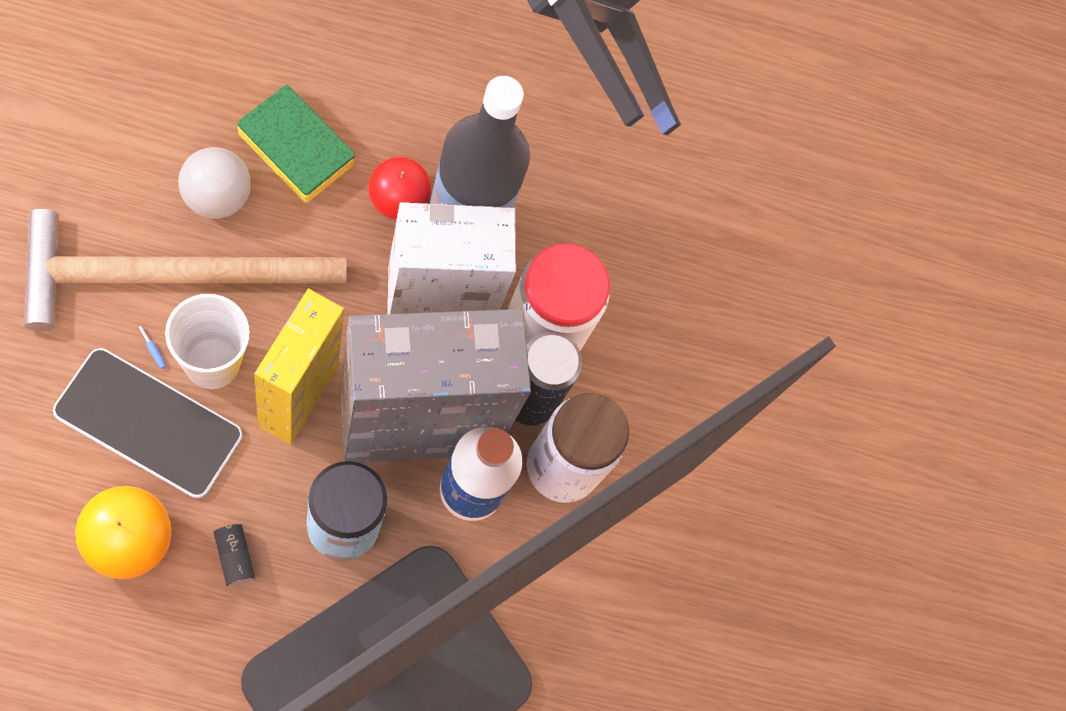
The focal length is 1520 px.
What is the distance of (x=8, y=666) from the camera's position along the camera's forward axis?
1311 millimetres

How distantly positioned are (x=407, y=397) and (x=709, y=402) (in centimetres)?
38.7

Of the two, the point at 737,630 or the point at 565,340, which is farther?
the point at 737,630

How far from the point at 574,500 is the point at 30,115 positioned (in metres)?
0.637

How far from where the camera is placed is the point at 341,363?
4.708ft

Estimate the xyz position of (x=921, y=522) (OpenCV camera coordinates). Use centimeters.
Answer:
(37.7, 16.2, 147.8)

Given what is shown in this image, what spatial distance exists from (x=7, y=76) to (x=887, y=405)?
916mm

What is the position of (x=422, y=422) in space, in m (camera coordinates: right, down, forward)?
(-0.093, 0.057, 1.285)

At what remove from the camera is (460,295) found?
1372mm

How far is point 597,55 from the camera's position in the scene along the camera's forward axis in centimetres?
116.9

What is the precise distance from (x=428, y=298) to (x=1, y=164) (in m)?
0.433

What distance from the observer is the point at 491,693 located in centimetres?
135.8

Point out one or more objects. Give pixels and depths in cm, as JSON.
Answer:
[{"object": "cup", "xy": [208, 339], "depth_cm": 141.7}, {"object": "can", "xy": [346, 510], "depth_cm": 127.2}]

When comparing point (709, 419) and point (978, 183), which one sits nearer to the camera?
point (709, 419)

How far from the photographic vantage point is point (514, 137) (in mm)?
1275

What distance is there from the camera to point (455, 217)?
1321mm

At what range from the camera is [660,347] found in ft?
4.885

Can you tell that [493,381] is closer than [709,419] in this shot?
No
